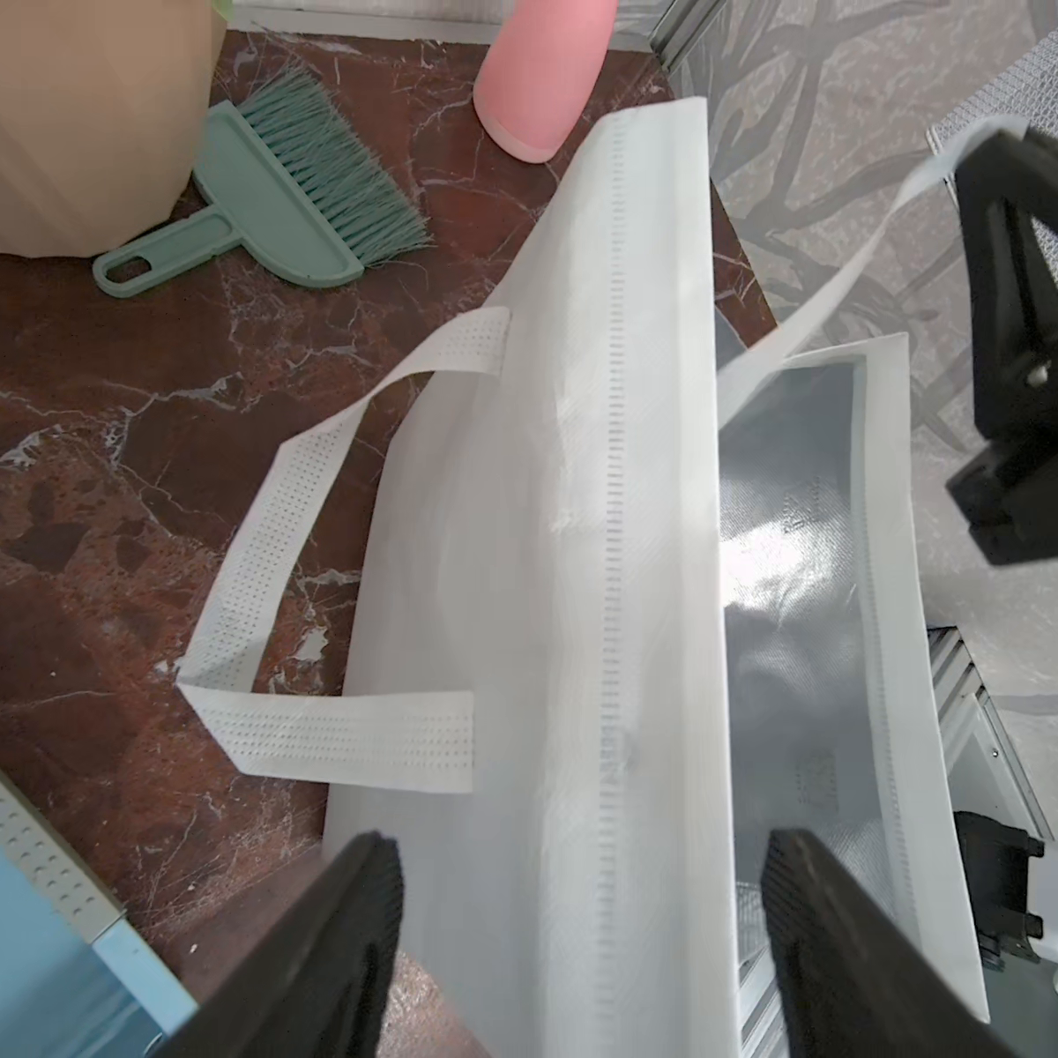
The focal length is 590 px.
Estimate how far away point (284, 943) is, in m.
0.069
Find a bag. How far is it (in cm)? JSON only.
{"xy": [524, 733], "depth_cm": 14.2}
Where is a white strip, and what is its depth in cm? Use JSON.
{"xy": [376, 740], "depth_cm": 17.8}
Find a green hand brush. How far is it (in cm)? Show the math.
Location: (300, 192)
Opposite edges: (96, 280), (370, 152)
Apparent size = √((370 - 96)² + (280 - 152)²) = 302 px
True size ≈ 19.1 cm
Distance = focal length · true size / apparent size = 590 · 19.1 / 302 = 37.3 cm
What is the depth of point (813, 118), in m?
0.627
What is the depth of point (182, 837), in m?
0.291
